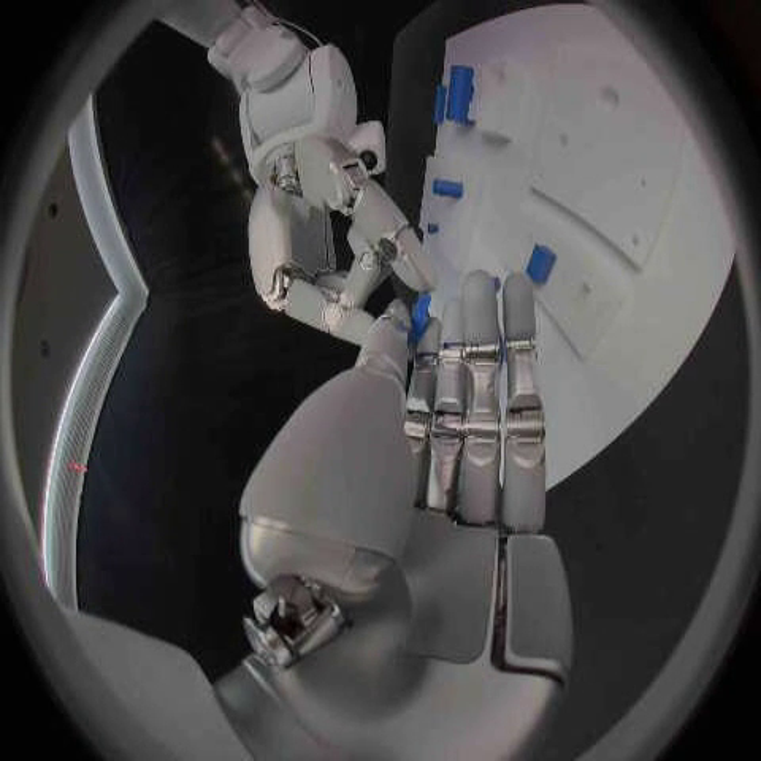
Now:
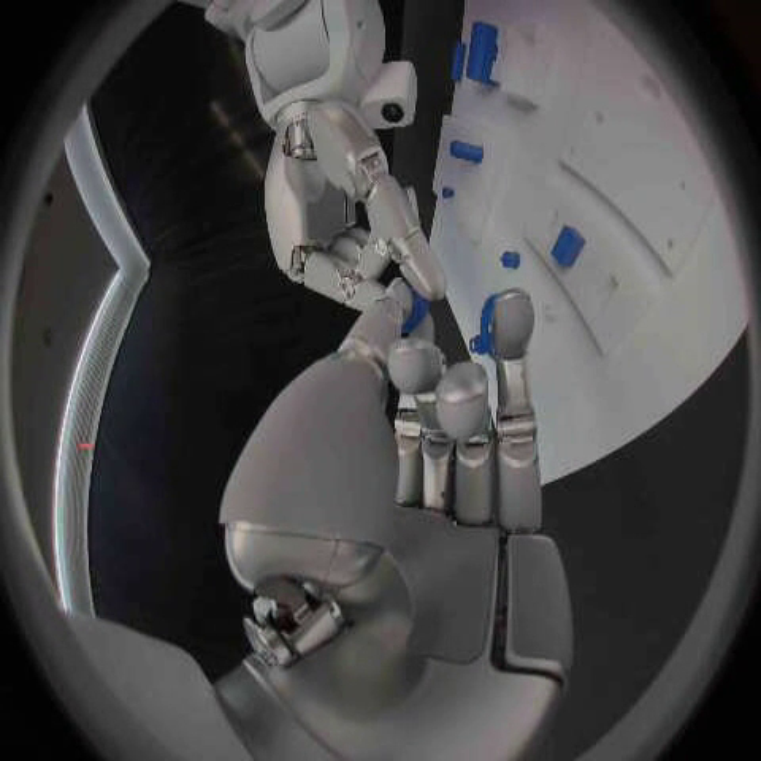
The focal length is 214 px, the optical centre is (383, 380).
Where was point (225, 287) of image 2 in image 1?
[221, 321]
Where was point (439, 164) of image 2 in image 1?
[425, 202]
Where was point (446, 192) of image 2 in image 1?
[431, 228]
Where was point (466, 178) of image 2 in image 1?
[449, 213]
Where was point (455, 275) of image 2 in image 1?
[441, 305]
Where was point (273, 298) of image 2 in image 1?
[267, 334]
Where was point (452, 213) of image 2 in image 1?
[437, 247]
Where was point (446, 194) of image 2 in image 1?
[431, 230]
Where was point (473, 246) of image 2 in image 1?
[456, 276]
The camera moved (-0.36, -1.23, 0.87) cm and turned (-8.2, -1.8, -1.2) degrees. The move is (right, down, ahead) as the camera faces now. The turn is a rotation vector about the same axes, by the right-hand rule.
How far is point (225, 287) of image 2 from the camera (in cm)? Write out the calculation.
In image 1: (221, 321)
Lens distortion: too large to triangulate
Estimated depth ≈ 79.2 cm
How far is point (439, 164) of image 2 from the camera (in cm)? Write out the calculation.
In image 1: (425, 202)
Lens distortion: too large to triangulate
Estimated depth ≈ 26.0 cm
